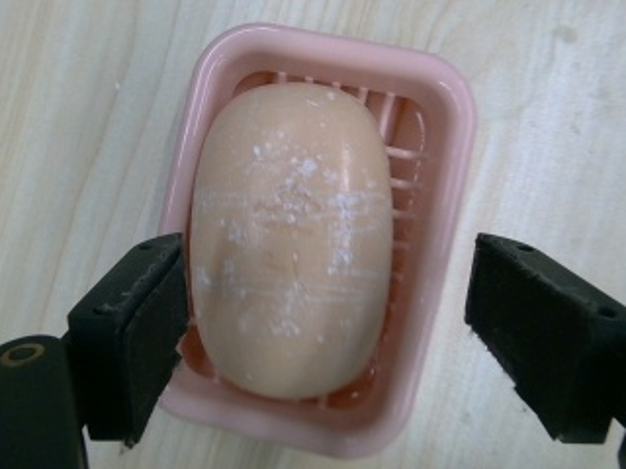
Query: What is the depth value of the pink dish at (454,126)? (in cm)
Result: roughly 12.4 cm
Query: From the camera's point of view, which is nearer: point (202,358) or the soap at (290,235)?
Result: the soap at (290,235)
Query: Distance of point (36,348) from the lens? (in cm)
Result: roughly 6.4 cm
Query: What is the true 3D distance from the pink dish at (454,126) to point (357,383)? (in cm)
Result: roughly 8.4 cm
